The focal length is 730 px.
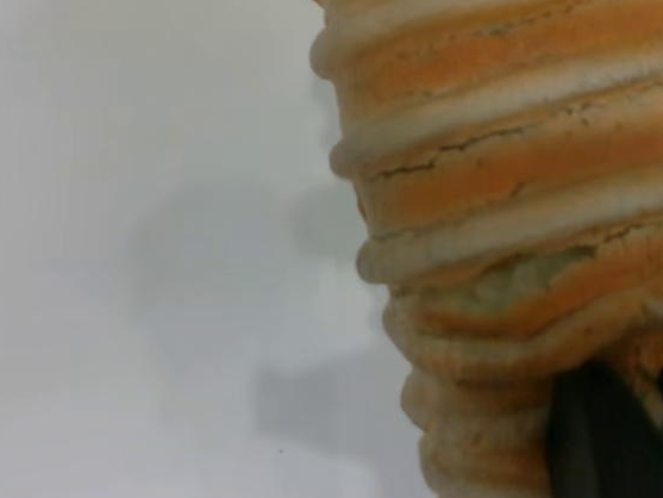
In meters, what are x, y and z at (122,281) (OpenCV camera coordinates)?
(-0.085, 0.013, 0.300)

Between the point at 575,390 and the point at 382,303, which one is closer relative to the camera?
the point at 575,390

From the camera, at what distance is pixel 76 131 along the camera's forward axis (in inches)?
11.84

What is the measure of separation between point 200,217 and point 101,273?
0.05 m

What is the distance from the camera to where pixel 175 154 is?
29.4 centimetres

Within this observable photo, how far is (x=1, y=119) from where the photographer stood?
1.001ft

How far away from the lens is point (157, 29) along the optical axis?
0.29 metres

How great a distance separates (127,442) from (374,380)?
0.343ft

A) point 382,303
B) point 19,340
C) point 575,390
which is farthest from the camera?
point 19,340

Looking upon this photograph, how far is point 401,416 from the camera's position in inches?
11.24

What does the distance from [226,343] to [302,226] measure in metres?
0.06

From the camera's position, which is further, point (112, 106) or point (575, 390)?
point (112, 106)

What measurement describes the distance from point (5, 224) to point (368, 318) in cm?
15.5

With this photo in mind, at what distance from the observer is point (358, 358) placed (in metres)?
0.29

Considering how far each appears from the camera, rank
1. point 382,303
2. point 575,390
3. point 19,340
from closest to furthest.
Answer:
1. point 575,390
2. point 382,303
3. point 19,340

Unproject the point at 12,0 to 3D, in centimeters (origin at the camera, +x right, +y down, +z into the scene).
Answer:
(-13.0, -10.1, 30.3)

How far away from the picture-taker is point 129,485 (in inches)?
11.90

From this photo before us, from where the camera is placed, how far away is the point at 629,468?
3.67 inches

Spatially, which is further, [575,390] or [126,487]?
[126,487]

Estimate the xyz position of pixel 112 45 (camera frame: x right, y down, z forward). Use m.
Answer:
(-0.088, -0.082, 0.297)

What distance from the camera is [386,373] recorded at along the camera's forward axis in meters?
0.29

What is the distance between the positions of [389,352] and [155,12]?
164 mm

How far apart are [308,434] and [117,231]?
0.369ft
